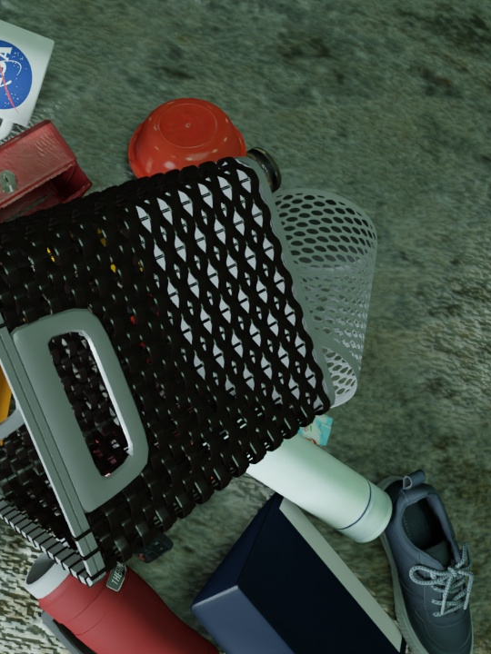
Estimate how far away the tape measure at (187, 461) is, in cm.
88.8
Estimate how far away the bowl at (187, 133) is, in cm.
89.9
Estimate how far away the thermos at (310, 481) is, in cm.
88.6
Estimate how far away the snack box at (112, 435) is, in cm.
86.4
